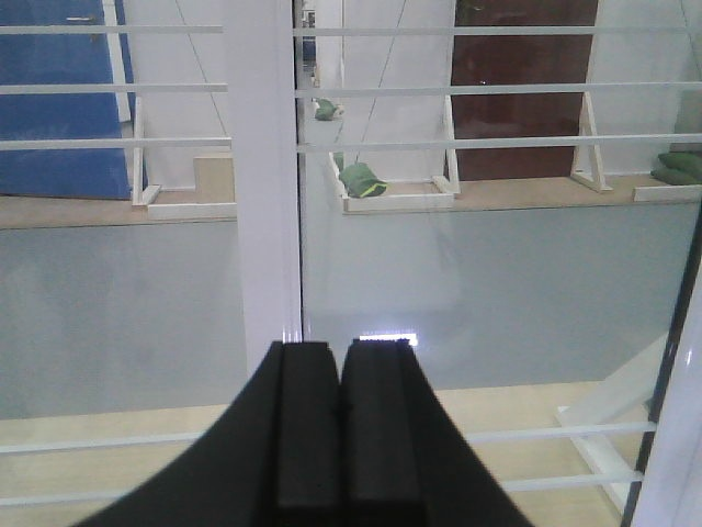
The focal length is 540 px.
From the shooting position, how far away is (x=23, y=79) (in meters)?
0.642

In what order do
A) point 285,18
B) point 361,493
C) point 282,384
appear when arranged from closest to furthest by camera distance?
point 361,493, point 282,384, point 285,18

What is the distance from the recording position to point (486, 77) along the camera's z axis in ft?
2.182

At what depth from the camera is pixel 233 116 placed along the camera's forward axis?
650 mm

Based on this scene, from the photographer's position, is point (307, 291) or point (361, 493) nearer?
point (361, 493)

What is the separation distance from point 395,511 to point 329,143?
1.975ft

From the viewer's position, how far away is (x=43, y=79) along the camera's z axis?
0.642m

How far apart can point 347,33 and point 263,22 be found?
0.312ft

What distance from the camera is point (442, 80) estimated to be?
2.179 ft

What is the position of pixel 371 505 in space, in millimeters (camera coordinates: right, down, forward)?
(5, 34, 70)

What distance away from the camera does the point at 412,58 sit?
0.652 m

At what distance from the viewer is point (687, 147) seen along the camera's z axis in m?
0.723

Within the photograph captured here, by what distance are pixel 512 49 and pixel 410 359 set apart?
25.15 inches

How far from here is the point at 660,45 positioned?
0.673 m

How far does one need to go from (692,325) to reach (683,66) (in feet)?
1.256

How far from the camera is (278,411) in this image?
0.290 ft

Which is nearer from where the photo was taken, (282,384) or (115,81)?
(282,384)

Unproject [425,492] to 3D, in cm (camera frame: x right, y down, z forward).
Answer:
(1.2, 3.4, 7.2)

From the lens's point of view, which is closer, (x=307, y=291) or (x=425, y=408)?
(x=425, y=408)

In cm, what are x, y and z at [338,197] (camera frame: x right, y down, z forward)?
(0.5, -5.6, 70.3)

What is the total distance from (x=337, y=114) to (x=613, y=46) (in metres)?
0.351

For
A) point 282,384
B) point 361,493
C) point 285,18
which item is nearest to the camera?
point 361,493

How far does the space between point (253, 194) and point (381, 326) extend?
0.272 m
